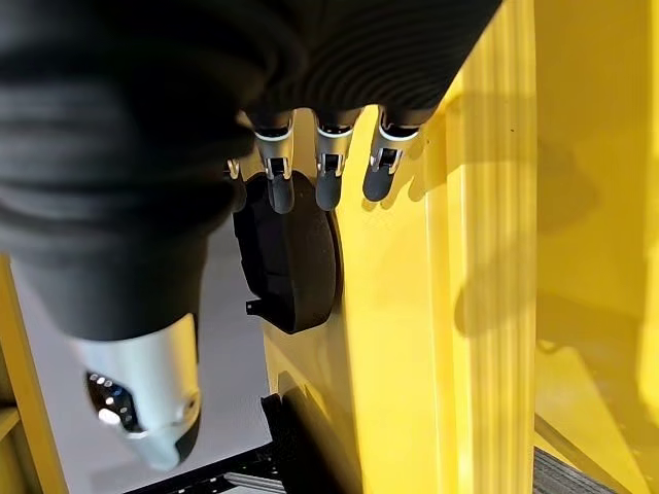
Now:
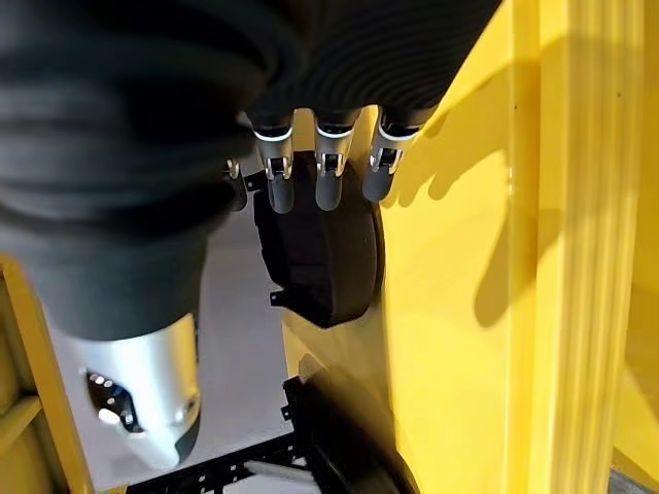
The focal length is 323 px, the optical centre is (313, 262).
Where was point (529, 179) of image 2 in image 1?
[443, 202]
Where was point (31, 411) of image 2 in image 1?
[9, 421]
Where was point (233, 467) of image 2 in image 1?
[213, 479]
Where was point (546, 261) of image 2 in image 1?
[457, 272]
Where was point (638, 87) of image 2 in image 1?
[531, 124]
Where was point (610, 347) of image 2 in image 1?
[519, 346]
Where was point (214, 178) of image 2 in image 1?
on the gripper
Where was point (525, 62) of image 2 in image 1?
hidden
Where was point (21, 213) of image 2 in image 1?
on the gripper
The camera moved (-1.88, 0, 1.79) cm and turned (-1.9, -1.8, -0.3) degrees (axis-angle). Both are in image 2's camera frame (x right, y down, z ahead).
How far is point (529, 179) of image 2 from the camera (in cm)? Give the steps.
Same point in image 1: (443, 202)
Lens distortion: small
Corrected for the turn = (443, 202) rotated by (1.9, 1.8, 0.3) degrees = (456, 191)
Shift in x = 456 − 529 = -73 px
Pixels from centre = 456 − 313 = 143 px
Depth = (focal length × move right − pixels from centre × move ahead) ÷ shift = (323 × (-1.88) − 143 × 1.79) ÷ (-73) = (-607.24 − 255.97) ÷ (-73) = -863.21 ÷ (-73) = 11.8 cm
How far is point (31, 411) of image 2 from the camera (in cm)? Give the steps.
Same point in image 1: (9, 421)
Lens distortion: small
Corrected for the turn = (9, 421) rotated by (1.9, 1.8, 0.3) degrees = (31, 402)
Shift in y = 402 − 411 = -9 px, too small to triangulate
Depth ≈ 42.6 cm
